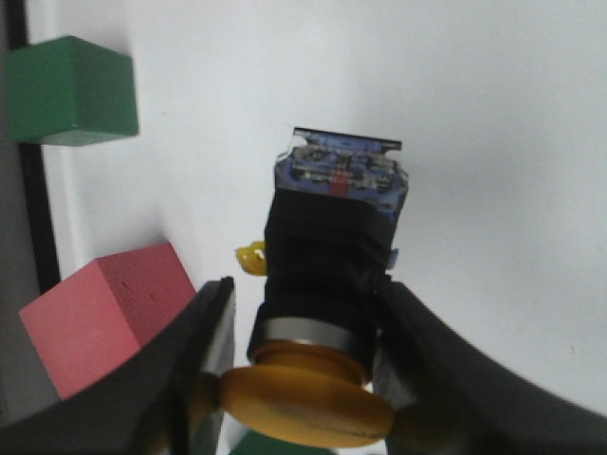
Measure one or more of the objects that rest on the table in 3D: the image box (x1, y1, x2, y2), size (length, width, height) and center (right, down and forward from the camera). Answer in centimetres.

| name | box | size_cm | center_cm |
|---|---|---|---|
| green block | [5, 36, 138, 146] | [5.0, 4.6, 4.8] | [-12.6, -7.1, 25.7] |

